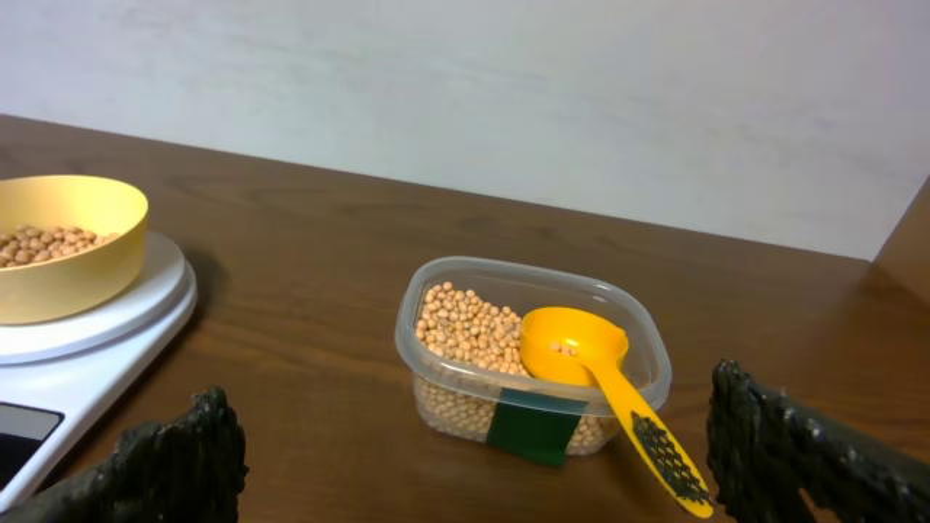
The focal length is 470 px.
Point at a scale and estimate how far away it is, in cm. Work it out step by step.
Position in the image: (73, 358)
Edge pixels: (30, 326), (114, 402)
Size in pixels = √((114 − 30)² + (402 − 326)²) = 113 px
Physical size ≈ 6.3 cm
Distance from the camera = focal length × physical size / size in pixels = 470 × 6.3 / 113 = 26.2 cm
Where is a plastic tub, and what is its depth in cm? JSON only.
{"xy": [459, 391], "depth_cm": 24.3}
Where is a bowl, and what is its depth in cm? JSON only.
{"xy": [55, 288], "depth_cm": 25.2}
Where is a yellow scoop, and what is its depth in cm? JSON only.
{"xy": [579, 361], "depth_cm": 26.1}
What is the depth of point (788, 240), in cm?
62.2
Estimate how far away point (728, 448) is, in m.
0.081
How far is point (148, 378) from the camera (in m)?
0.293
